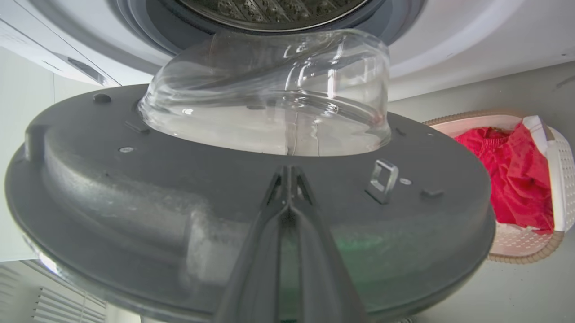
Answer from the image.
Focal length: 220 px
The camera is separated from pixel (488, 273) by 0.463 metres.
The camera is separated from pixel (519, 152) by 0.301 metres.
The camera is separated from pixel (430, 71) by 0.367 metres.
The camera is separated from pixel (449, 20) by 0.244 metres.
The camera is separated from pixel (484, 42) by 0.264 metres.
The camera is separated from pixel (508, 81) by 0.411 metres.
